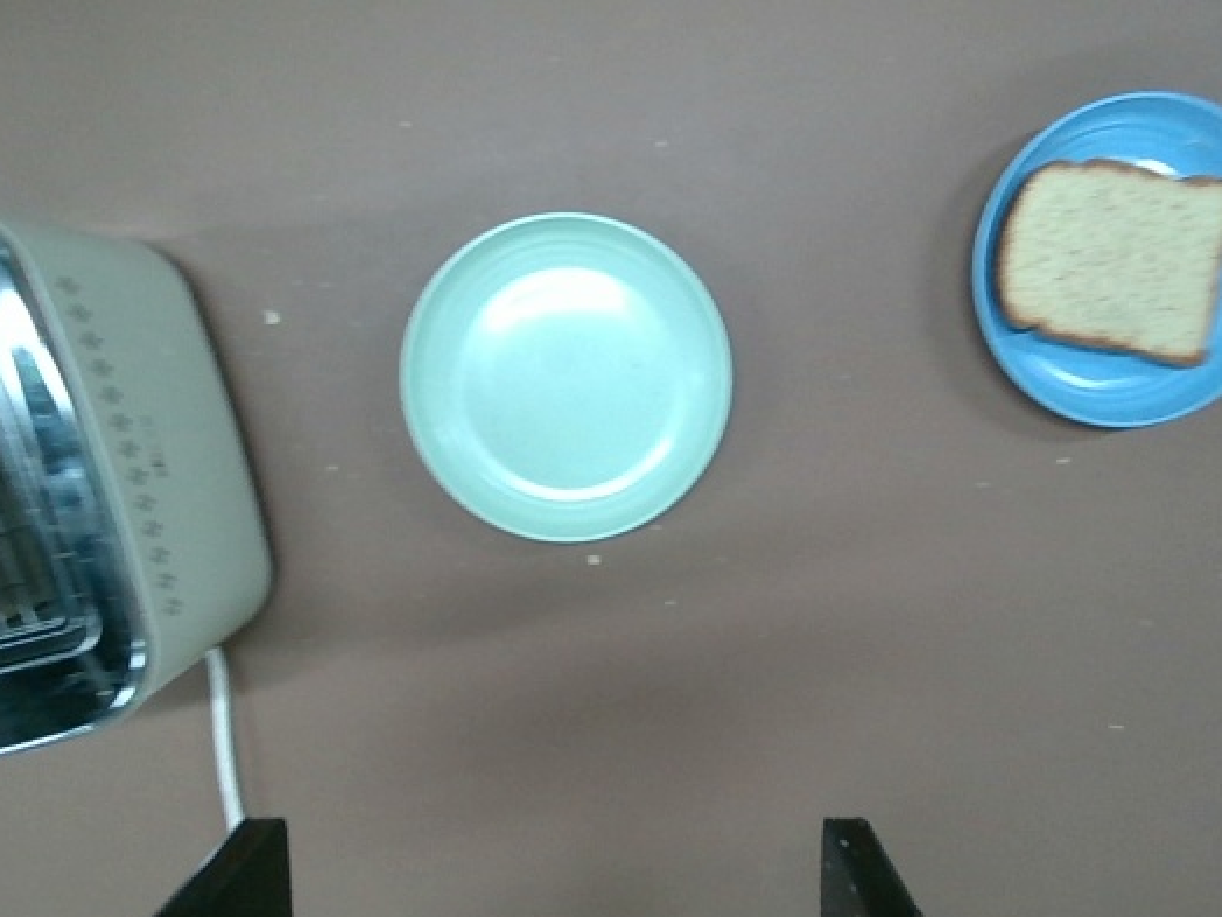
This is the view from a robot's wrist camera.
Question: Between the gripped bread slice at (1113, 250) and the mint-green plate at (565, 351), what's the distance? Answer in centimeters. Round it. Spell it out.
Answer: Thirty-four centimetres.

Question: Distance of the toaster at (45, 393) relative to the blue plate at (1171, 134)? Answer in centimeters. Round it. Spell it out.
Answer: Sixty-four centimetres.

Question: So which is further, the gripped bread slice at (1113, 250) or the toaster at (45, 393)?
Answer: The gripped bread slice.

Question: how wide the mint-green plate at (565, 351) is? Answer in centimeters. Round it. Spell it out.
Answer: Twenty centimetres.

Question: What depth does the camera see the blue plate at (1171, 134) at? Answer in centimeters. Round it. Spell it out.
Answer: Fifty-five centimetres.

